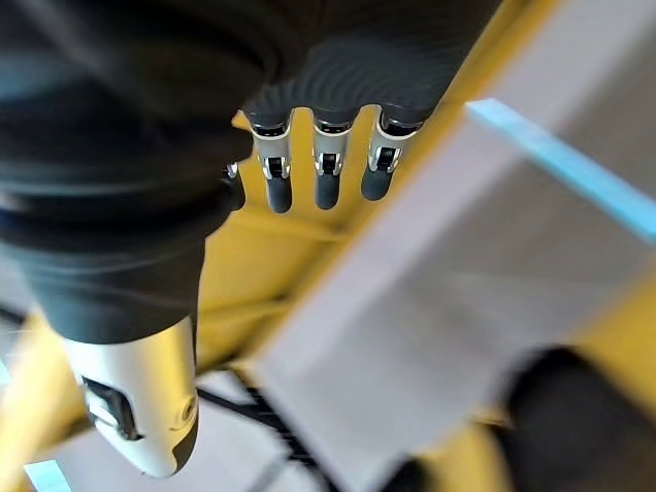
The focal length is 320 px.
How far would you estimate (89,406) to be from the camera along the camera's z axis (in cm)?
7.3

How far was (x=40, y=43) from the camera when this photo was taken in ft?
0.12

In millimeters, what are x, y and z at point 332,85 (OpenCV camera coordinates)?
(1, -40, 83)

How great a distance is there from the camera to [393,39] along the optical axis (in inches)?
2.85

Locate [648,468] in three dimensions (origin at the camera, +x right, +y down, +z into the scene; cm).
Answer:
(17.1, 11.9, 17.0)

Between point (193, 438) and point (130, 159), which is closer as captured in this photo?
point (130, 159)

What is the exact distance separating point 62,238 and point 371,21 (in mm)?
68

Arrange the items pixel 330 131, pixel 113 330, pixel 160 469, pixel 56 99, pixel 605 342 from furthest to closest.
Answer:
pixel 605 342, pixel 330 131, pixel 160 469, pixel 113 330, pixel 56 99

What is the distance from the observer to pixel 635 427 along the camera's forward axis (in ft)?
0.60

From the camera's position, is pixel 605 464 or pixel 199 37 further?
pixel 605 464

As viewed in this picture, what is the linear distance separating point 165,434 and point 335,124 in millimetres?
137

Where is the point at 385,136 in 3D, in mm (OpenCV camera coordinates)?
(25, -48, 146)

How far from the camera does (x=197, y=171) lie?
53 mm

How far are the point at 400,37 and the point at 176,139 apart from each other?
5.3 cm

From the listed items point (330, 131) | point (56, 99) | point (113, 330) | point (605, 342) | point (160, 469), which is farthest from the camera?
point (605, 342)

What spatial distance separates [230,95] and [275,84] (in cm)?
1.5

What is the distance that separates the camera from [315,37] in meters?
0.07

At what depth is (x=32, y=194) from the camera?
0.04 metres

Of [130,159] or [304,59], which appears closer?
[130,159]

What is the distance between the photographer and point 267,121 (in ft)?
0.47

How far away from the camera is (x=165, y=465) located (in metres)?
0.09

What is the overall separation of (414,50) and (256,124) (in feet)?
0.29

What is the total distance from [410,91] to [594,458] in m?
0.23
